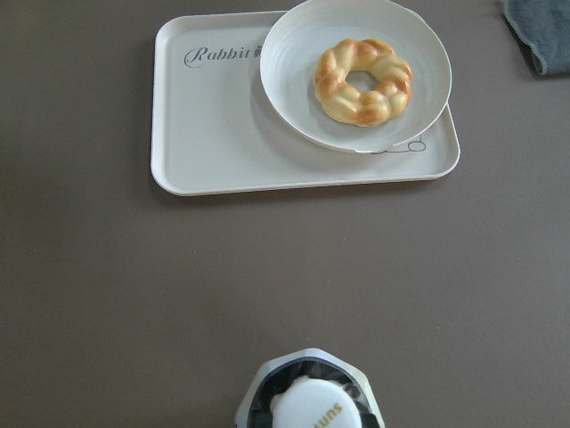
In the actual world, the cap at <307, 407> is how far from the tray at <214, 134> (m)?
0.315 metres.
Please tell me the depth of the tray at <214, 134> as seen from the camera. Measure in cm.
42.6 centimetres.
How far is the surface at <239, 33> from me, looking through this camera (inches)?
18.7 inches.
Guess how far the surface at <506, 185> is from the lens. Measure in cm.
41.4 centimetres.
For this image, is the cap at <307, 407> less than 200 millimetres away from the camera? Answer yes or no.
Yes.
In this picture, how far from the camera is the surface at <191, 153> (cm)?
41.7 centimetres.
